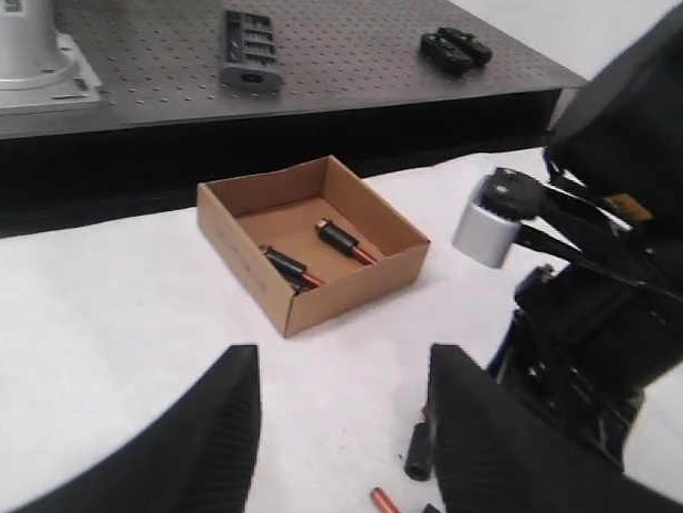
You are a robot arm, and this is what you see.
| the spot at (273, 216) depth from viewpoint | 53 cm |
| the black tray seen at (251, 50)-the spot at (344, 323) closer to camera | The spot at (344, 323) |
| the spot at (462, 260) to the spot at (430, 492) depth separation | 19 cm |
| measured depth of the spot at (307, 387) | 40 cm |
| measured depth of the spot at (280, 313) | 42 cm |
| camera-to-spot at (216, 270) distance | 46 cm |
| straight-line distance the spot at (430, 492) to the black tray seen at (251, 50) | 51 cm |
